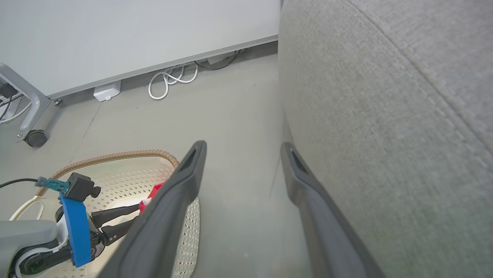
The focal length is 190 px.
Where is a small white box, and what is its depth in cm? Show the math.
Pixel: (106, 92)
Endpoints: (93, 96), (120, 88)
Apparent size = sqrt((120 - 93)**2 + (96 - 88)**2) = 28 px
Real size ~ 10.3 cm
Depth = focal length * real size / apparent size = 190 * 10.3 / 28 = 69.9 cm
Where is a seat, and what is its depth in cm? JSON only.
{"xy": [385, 97], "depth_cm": 10.6}
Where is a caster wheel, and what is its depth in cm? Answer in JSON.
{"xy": [36, 138], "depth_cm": 62.1}
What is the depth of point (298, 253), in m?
0.333
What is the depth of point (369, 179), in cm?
11.2
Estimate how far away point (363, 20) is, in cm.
13.2
